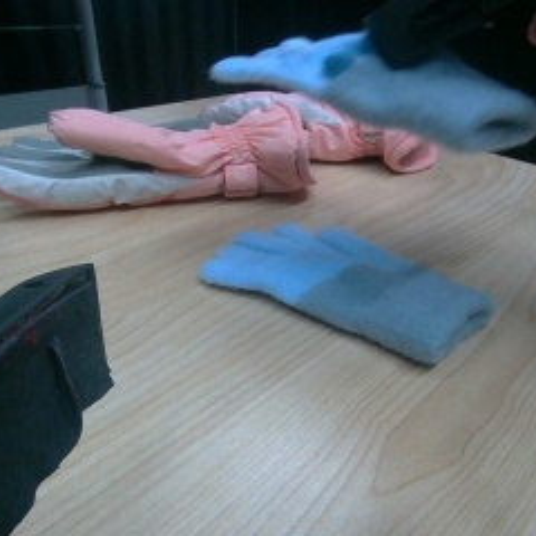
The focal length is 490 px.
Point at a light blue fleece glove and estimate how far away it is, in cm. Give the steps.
Pixel: (324, 271)
Opposite edges: (236, 241), (474, 331)
Apparent size = √((474 − 236)² + (331 − 241)²) = 254 px
Real size ≈ 12.8 cm
Depth = focal length × real size / apparent size = 490 × 12.8 / 254 = 24.7 cm
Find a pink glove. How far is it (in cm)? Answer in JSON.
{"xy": [345, 139], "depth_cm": 39.2}
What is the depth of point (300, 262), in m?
0.24
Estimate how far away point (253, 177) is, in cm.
32.0
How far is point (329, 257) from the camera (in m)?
0.25
